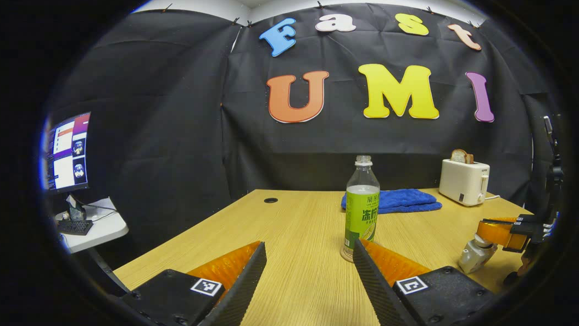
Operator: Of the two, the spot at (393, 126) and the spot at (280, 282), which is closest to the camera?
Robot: The closer one is the spot at (280, 282).
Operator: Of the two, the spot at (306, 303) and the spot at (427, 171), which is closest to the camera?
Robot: The closer one is the spot at (306, 303).
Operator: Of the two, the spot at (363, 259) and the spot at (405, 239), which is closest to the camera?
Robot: The closer one is the spot at (363, 259).
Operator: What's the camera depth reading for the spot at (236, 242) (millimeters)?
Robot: Looks like 340 mm.
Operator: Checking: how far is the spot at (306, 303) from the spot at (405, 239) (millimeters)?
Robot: About 255 mm.
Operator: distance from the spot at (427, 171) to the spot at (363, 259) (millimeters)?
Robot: Approximately 698 mm.
